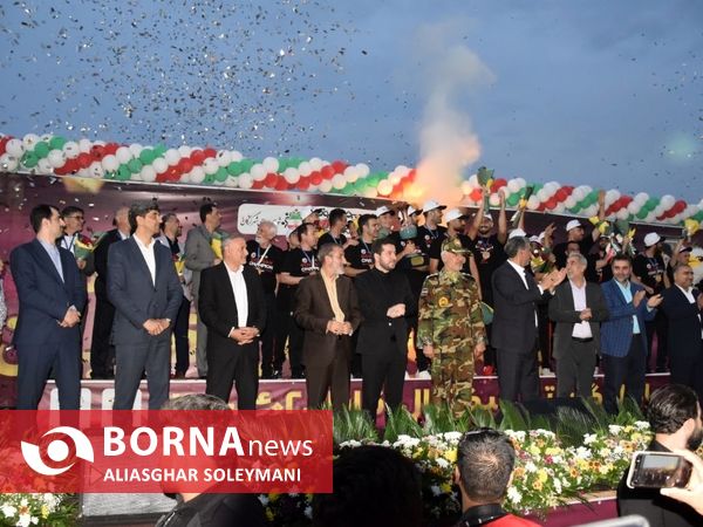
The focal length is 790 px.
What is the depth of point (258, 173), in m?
10.352
